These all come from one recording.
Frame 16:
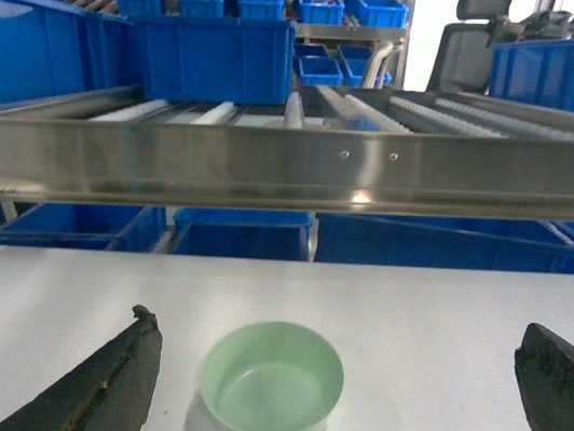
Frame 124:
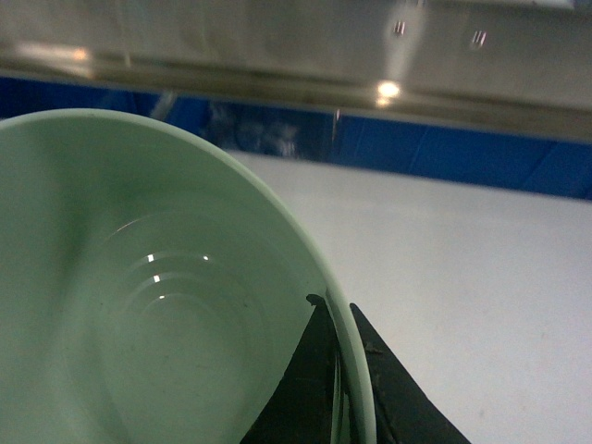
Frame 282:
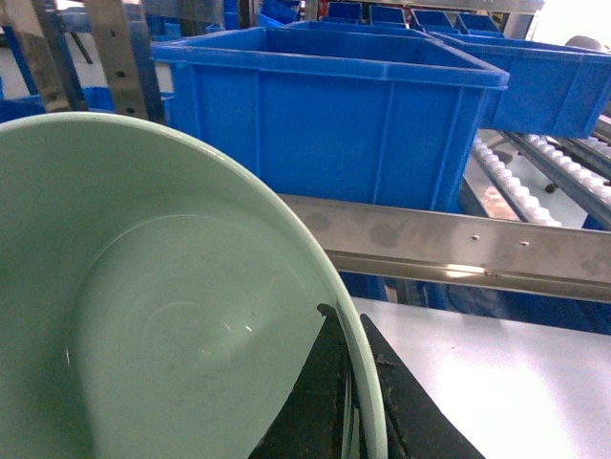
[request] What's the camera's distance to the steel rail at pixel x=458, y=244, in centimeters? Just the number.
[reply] 46.7
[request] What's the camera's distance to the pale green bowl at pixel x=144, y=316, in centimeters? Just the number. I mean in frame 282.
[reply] 11.5
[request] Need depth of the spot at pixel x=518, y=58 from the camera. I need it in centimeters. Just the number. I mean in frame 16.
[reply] 124.2
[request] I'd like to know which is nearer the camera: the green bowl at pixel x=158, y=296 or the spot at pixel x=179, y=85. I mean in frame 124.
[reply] green bowl at pixel x=158, y=296
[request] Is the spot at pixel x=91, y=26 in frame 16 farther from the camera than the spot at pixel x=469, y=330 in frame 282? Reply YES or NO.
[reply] YES.
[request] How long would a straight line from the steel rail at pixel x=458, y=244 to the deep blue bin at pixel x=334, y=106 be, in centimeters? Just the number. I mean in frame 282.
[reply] 22.3
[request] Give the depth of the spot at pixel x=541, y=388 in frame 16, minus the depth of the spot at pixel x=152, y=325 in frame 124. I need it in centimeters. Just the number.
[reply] -3.1
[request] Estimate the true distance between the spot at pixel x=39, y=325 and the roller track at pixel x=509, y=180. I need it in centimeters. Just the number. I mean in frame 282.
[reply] 63.2
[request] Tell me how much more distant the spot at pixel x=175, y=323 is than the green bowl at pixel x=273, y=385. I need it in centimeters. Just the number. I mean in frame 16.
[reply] 7.4
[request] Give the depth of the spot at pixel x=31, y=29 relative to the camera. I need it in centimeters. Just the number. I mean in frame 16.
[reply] 74.0
